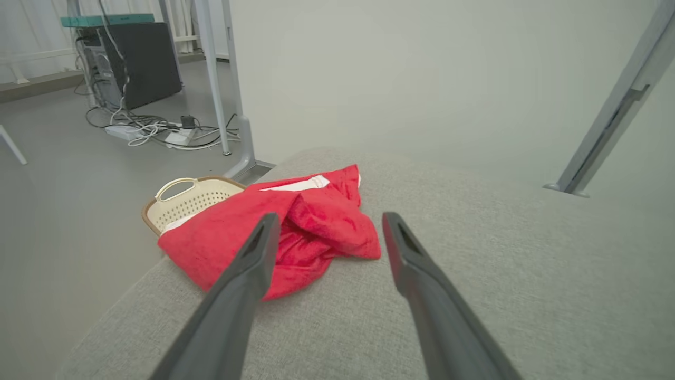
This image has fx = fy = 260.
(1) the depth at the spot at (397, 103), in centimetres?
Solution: 71.0 cm
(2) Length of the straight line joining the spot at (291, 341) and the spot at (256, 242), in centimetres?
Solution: 12.6 cm
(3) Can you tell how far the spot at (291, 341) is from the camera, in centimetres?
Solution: 18.2 cm
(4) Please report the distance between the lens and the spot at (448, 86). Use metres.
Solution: 0.643 m
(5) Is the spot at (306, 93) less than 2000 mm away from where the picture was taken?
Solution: Yes
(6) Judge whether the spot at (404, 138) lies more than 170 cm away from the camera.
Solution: No
